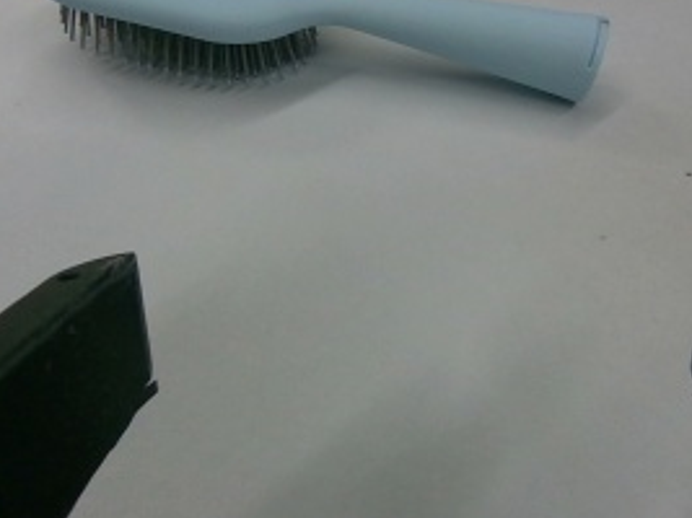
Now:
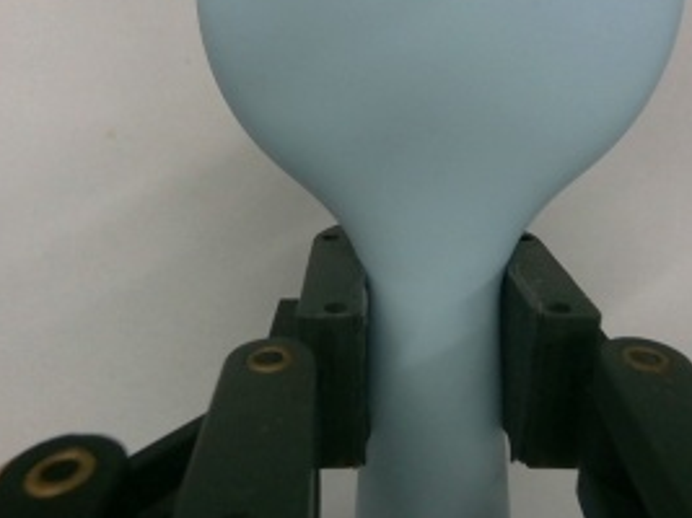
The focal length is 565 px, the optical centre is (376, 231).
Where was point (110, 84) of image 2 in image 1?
[20, 77]
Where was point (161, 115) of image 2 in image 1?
[60, 89]
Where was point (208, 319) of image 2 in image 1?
[91, 199]
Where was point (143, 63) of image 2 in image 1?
[48, 63]
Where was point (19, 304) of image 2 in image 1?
out of view
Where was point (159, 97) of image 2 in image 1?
[59, 80]
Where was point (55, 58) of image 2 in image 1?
out of view
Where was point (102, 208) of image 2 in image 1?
[7, 147]
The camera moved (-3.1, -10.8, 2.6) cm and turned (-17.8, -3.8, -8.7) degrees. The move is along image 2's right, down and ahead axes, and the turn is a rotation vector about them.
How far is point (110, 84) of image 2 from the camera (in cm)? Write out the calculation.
In image 1: (20, 77)
Lens distortion: small
With the camera's turn undone = (20, 77) rotated by (17.8, 3.8, 8.7) degrees = (62, -184)
Parallax in y = -184 − 84 = -268 px
Pixels from centre = -184 − 231 = -415 px
Depth = (focal length × move down − pixels from centre × move ahead) / parallax = (565 × (-10.8) − (-415) × 2.6) / (-268) = (-6102 − (-1079)) / (-268) = -5023 / (-268) = 18.7 cm
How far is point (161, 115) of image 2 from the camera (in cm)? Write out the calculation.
In image 1: (60, 89)
Lens distortion: small
With the camera's turn undone = (60, 89) rotated by (17.8, 3.8, 8.7) degrees = (106, -163)
Parallax in y = -163 − 115 = -278 px
Pixels from centre = -163 − 231 = -394 px
Depth = (focal length × move down − pixels from centre × move ahead) / parallax = (565 × (-10.8) − (-394) × 2.6) / (-278) = (-6102 − (-1024.4)) / (-278) = -5077.6 / (-278) = 18.3 cm
